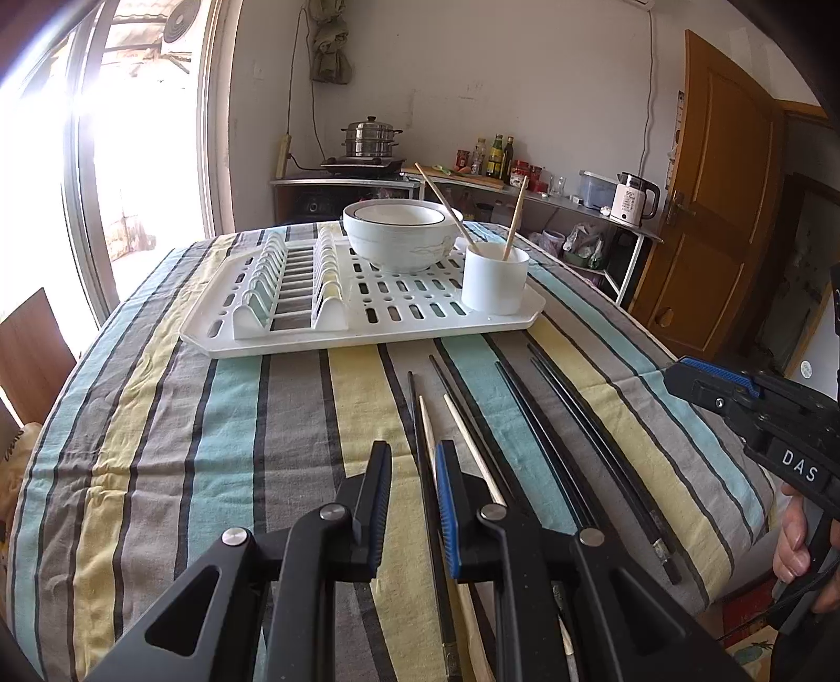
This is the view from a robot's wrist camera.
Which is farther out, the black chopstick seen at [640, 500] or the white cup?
white cup
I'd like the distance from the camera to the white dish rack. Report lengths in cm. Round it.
34
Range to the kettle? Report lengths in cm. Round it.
99
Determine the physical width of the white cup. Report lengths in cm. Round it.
6
